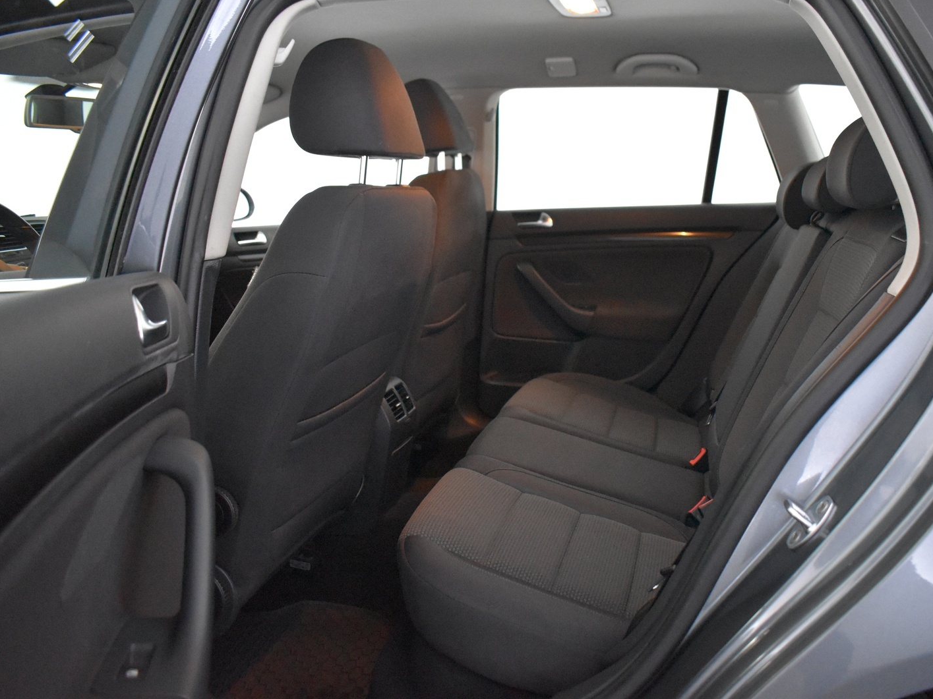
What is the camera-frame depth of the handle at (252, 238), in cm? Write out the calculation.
Opposite edges: (233, 238), (266, 236)
Actual size across the view ≈ 10.8 cm
Apparent size = √((266 − 233)² + (238 − 236)²) = 33 px
Focal length ≈ 800 px
Distance = focal length × actual size / apparent size = 800 × 10.8 / 33 = 261.8 cm
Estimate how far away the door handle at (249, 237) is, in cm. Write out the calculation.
Opposite edges: (234, 238), (266, 236)
Actual size across the view ≈ 10.4 cm
Apparent size = √((266 − 234)² + (238 − 236)²) = 32 px
Distance = focal length × actual size / apparent size = 800 × 10.4 / 32 = 260.0 cm
